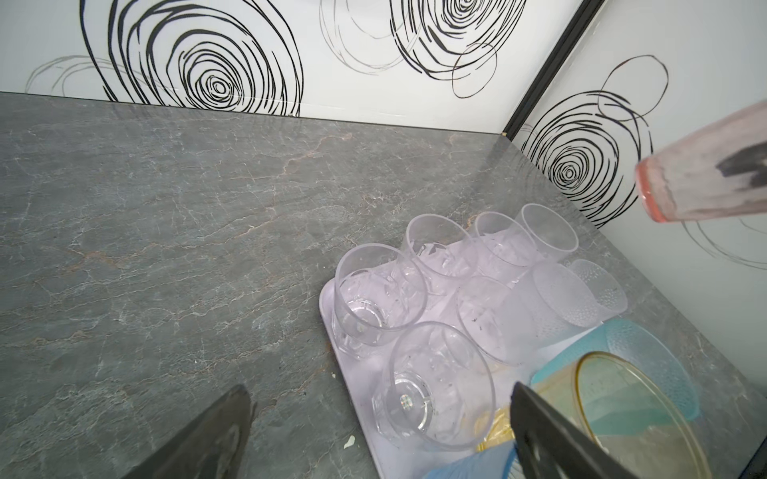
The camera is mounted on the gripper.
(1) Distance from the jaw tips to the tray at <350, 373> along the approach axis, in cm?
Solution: The tray at <350, 373>: 12.4 cm.
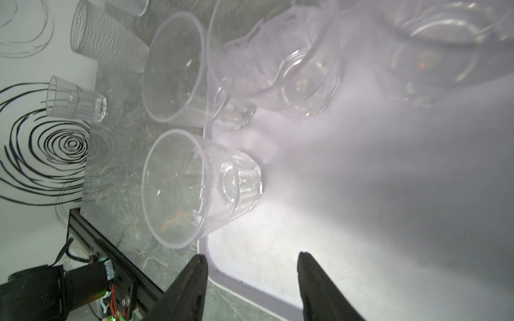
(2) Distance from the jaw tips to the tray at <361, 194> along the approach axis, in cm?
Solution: The tray at <361, 194>: 5.6 cm.
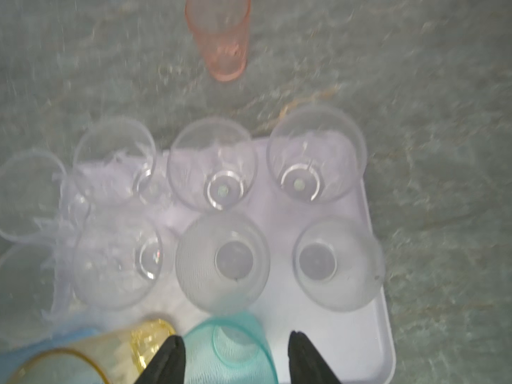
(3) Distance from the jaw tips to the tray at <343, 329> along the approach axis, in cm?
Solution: The tray at <343, 329>: 11.1 cm.
